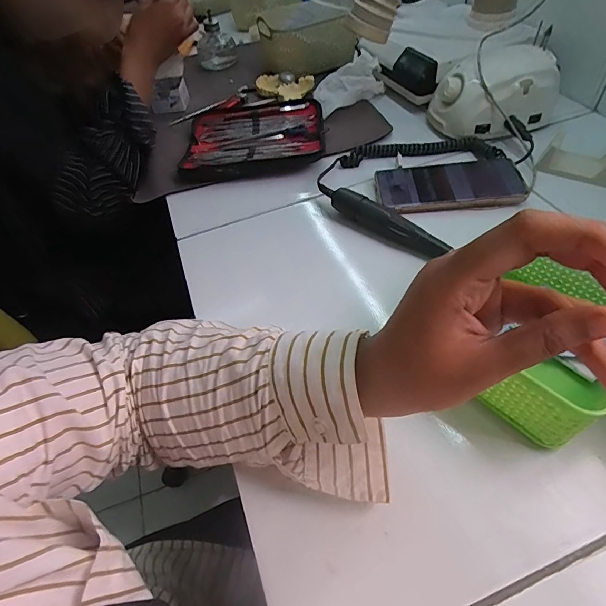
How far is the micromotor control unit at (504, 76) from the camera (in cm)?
51.2
